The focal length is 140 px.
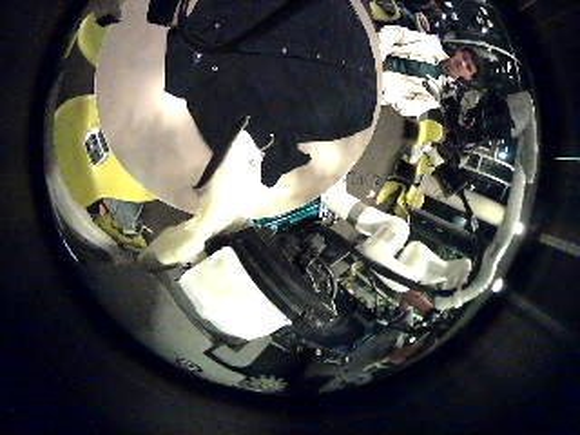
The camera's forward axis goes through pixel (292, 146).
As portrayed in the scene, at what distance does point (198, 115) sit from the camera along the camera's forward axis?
215 millimetres

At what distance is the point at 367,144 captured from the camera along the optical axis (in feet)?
1.559

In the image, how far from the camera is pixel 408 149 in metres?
2.686

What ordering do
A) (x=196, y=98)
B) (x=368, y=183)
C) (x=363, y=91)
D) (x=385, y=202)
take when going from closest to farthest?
(x=196, y=98)
(x=363, y=91)
(x=368, y=183)
(x=385, y=202)

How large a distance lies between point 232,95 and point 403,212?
2832mm

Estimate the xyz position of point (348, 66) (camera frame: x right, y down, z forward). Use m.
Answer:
(0.166, -0.236, 0.348)

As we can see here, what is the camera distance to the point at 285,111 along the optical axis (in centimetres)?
29.4

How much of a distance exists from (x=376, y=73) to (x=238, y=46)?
0.468 m

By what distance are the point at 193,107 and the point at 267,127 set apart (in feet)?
0.492

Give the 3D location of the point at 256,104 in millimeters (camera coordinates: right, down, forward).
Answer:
(-71, -84, 261)

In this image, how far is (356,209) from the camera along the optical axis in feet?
1.335

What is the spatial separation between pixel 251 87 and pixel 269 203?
0.276 meters

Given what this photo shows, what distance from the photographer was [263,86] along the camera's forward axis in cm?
25.9

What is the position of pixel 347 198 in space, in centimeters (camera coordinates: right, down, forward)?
(19.9, 18.7, 45.9)

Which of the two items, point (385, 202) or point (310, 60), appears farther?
point (385, 202)

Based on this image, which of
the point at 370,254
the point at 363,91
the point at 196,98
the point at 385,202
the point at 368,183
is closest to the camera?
the point at 196,98

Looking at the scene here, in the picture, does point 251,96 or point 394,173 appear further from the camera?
point 394,173

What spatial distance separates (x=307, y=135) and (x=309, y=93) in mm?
100

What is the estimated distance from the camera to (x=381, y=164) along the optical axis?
6.837 feet

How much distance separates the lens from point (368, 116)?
0.440 m

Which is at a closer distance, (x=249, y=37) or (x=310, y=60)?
(x=249, y=37)

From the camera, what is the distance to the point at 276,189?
1.100ft

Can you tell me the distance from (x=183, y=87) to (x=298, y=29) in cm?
26.5
